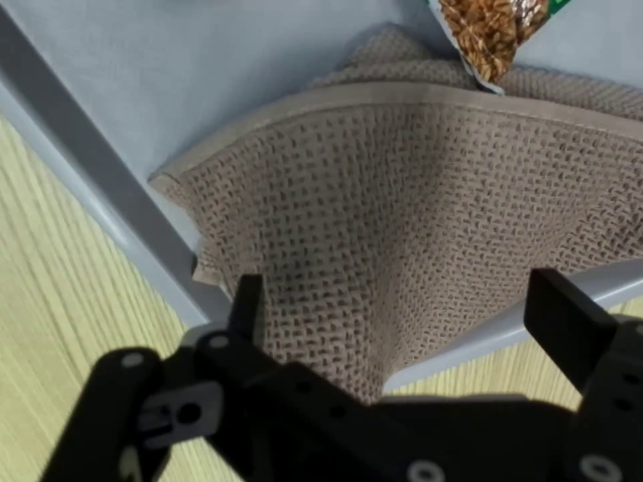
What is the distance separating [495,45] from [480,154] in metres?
0.040

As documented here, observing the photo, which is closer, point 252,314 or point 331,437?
point 331,437

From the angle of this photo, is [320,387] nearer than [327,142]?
Yes

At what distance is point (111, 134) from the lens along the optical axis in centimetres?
20.3

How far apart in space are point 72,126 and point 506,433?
0.188m

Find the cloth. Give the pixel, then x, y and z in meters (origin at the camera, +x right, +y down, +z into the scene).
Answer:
(439, 200), at (0.049, -0.017, 0.203)

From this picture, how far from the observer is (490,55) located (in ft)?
0.590

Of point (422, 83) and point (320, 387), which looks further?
point (422, 83)

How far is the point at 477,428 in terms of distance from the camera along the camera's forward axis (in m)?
0.088

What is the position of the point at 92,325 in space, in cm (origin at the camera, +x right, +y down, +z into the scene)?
(-12.4, 4.5, 26.0)

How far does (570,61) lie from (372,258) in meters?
0.119

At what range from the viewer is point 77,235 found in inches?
9.10

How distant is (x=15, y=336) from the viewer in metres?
0.260

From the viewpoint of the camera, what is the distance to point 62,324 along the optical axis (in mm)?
258

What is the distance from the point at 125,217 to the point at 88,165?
0.088 feet

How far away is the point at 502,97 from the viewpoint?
0.184 m

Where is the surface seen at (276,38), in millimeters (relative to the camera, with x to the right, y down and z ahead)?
(-18, -79, 190)

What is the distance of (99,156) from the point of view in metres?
0.202
